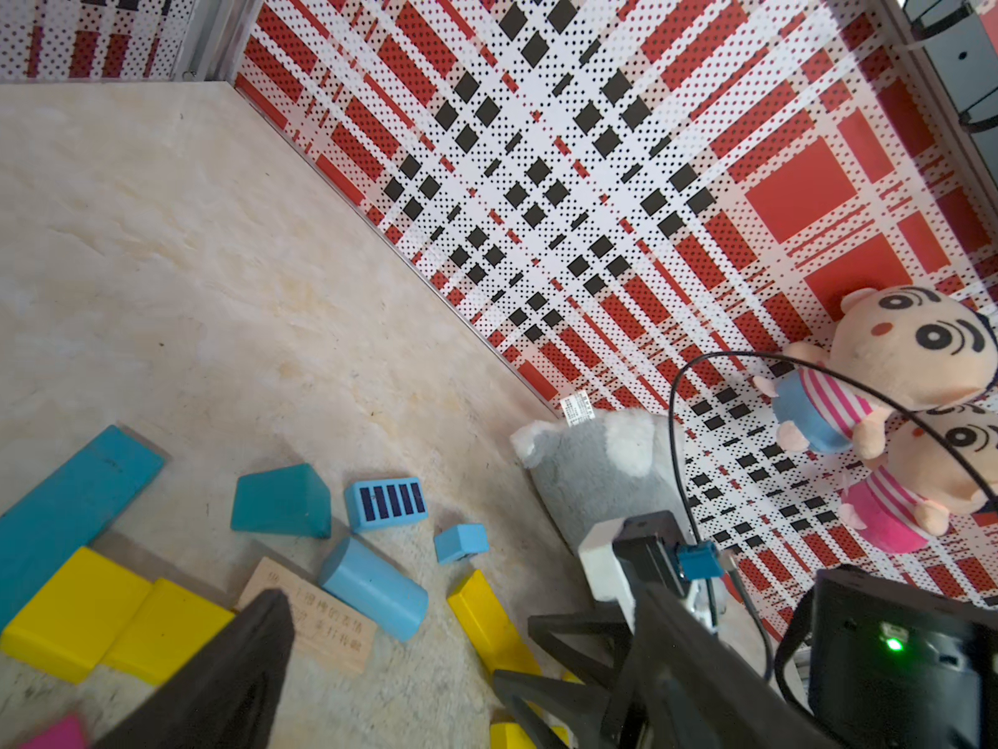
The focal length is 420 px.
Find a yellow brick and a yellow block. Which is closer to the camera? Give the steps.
Yellow brick: at (501, 648), depth: about 28.9 cm
Yellow block: at (61, 633), depth: about 14.6 cm
Comparison: 14.6 < 28.9
Closer to the camera: yellow block
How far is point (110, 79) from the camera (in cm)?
40.1
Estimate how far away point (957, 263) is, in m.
0.42
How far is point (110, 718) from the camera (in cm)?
16.3
